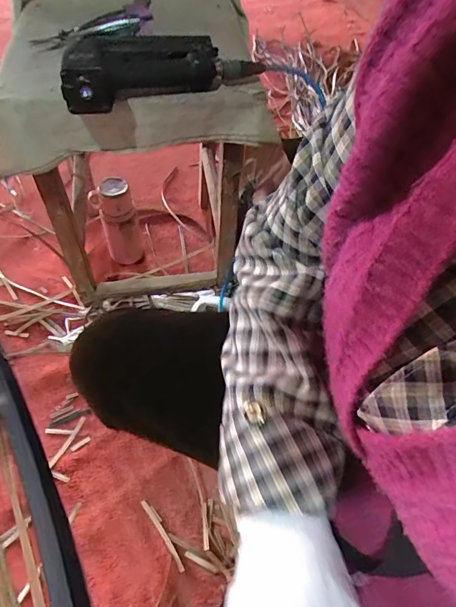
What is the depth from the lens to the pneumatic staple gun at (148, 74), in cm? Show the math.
Edge pixels: (60, 74), (217, 74)
Actual size across the line of sight ≈ 21.8 cm
Apparent size = 217 − 60 = 157 px
Focal length ≈ 420 px
Distance = focal length × actual size / apparent size = 420 × 21.8 / 157 = 58.3 cm
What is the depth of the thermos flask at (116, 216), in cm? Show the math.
Edge pixels: (104, 178), (129, 265)
Actual size across the line of sight ≈ 20.7 cm
Apparent size = √((129 − 104)² + (265 − 178)²) = 91 px
Distance = focal length × actual size / apparent size = 420 × 20.7 / 91 = 95.5 cm
